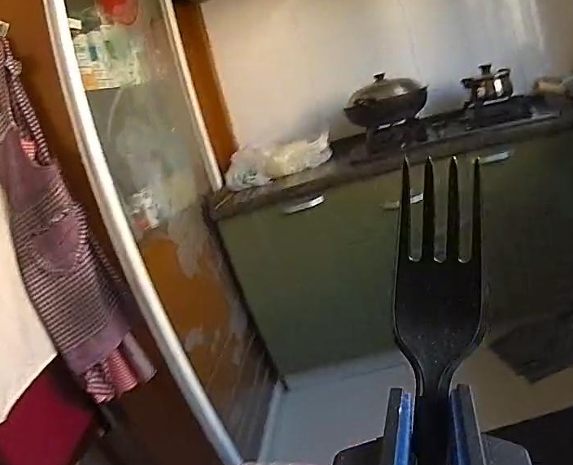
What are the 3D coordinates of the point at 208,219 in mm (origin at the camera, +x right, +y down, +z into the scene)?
(-279, -47, 1776)

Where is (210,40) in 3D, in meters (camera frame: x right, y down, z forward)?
(-0.370, -0.837, 2.089)

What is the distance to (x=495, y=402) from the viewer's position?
4.728 ft

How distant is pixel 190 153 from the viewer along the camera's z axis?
69.82 inches

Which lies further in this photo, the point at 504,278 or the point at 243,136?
the point at 243,136

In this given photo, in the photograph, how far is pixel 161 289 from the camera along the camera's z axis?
4.356 ft

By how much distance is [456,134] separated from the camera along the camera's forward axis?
1.60m

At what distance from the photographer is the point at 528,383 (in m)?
1.46

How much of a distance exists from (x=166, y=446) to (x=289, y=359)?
0.65 m

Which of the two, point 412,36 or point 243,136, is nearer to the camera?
point 412,36

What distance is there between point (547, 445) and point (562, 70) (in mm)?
1568

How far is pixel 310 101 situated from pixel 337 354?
104.6cm

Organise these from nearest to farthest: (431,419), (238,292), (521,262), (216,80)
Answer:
(431,419)
(521,262)
(238,292)
(216,80)

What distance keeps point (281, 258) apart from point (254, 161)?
1.304 feet

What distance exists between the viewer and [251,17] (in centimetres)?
203.4

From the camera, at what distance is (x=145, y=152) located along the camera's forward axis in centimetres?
143.9

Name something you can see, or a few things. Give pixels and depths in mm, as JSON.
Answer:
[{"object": "black fork", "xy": [434, 270], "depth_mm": 132}]

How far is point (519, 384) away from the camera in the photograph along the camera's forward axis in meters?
1.48
